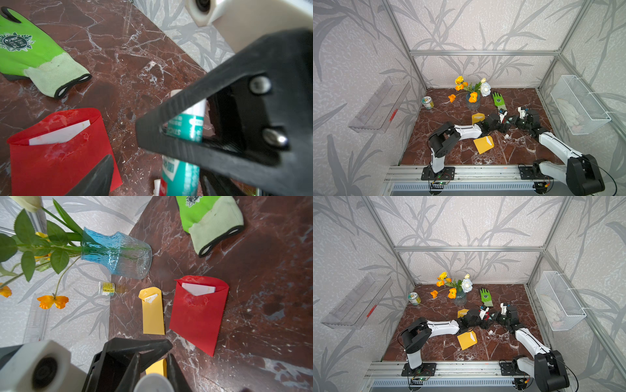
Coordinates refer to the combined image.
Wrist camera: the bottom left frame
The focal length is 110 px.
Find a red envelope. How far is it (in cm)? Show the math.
Position in the image: (198, 315)
Edges: (188, 341), (203, 276)
Apparent size = √((203 - 188)² + (341 - 276)²) = 67 px
Actual size ≈ 12.3 cm
Depth = focal length · actual size / apparent size = 110 · 12.3 / 67 = 20.2 cm
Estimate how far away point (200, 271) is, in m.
0.217
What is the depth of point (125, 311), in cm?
52.5
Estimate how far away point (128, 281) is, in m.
0.528
